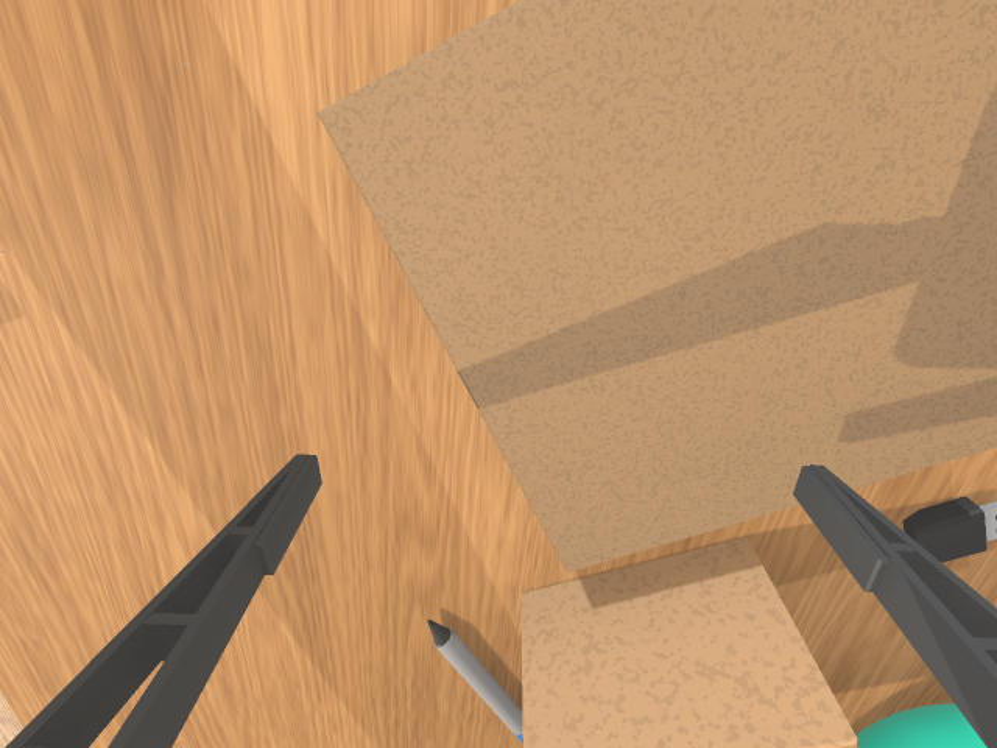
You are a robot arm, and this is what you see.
What is the current distance between the fingertips and the box @ (x=698, y=246)? Use inches. Leave out the unit.
2.2

Up or down from the gripper's aim in the wrist cam: how far to the pen @ (x=477, y=677)? Use inches. Leave out the unit. Count up as positive.
-5.3

Please check if the fingers are aligned to the box @ (x=673, y=659) within 1 inch.
nope

How far must I translate sideways so my jaws align with the pen @ (x=477, y=677)? Use inches. Leave out the unit. Positive means right.
-0.9

